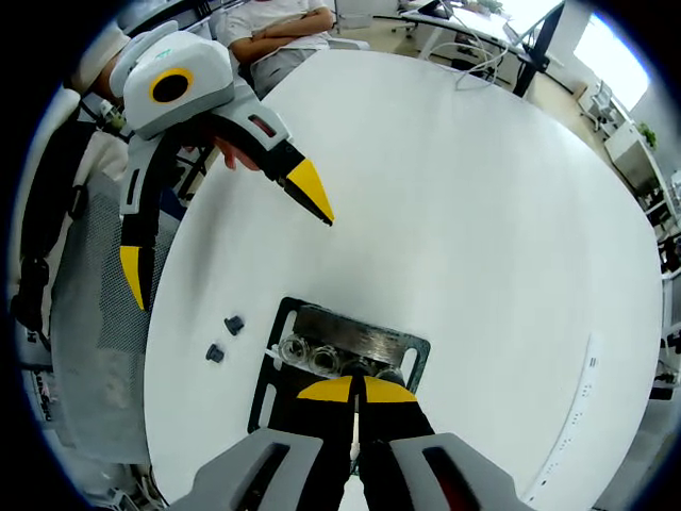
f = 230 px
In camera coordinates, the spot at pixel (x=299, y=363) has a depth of 14 centimetres.
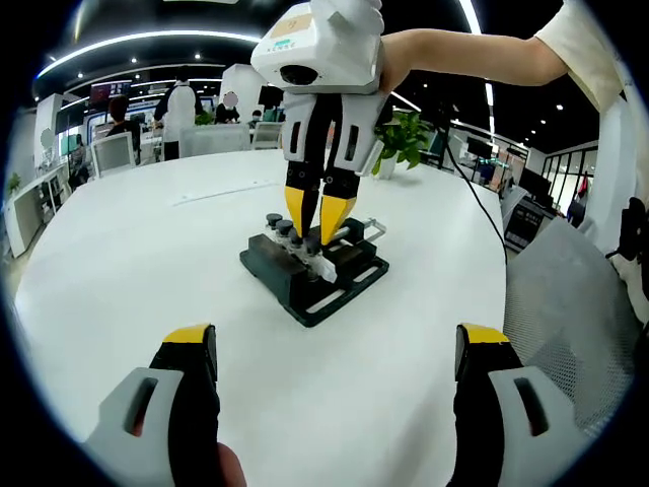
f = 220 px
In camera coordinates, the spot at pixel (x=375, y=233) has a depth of 38 centimetres.
